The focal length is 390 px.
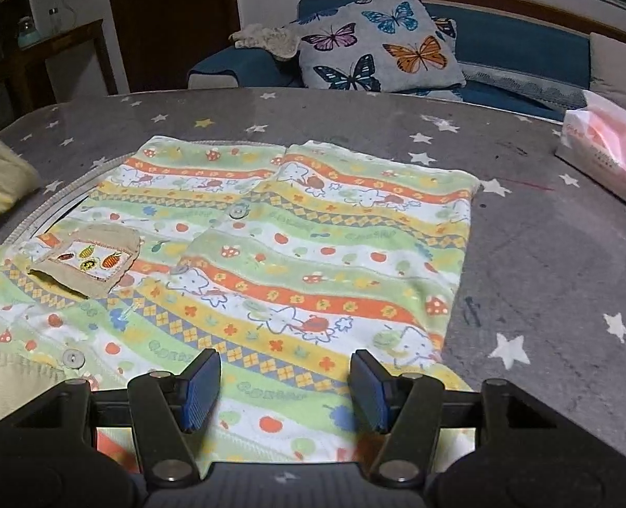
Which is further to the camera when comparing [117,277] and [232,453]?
[117,277]

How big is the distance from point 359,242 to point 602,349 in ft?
0.56

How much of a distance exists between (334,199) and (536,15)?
207.7 centimetres

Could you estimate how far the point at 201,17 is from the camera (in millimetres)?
1821

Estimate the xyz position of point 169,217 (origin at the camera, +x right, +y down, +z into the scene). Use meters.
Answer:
(-0.110, -0.028, 0.283)

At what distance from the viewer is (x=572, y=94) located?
134.0 centimetres

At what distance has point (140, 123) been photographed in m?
0.45

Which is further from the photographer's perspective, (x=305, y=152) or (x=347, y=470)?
(x=305, y=152)

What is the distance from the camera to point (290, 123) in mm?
404

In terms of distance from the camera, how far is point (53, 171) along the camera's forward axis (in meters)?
0.37

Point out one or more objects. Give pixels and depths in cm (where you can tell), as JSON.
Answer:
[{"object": "grey star-print table", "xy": [545, 237], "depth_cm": 24.9}, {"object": "blue sofa", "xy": [514, 40], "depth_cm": 133.5}, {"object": "butterfly cushion", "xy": [379, 45], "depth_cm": 126.9}, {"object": "pink tissue pack", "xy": [618, 159]}, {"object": "dark wooden side table", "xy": [41, 55], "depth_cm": 149.2}]

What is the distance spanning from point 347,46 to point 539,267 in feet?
4.31

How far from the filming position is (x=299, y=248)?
0.816ft

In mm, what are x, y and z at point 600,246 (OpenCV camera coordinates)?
(225, -7, 240)

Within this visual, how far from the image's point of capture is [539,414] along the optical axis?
0.07 m

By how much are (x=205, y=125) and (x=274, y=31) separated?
1216 mm

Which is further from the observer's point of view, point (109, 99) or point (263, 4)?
point (263, 4)

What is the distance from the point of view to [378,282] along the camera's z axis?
8.39 inches
